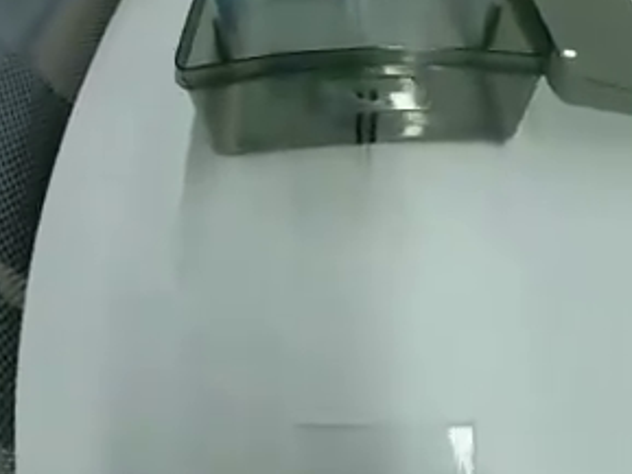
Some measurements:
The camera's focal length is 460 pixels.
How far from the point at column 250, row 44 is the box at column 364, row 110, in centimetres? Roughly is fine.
7 cm
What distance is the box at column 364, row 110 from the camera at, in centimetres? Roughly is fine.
15 cm
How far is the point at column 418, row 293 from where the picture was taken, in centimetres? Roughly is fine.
14 cm
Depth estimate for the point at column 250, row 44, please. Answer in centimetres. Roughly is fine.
19 cm
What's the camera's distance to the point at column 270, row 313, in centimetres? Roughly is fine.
14 cm
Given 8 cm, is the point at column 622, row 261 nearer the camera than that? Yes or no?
no
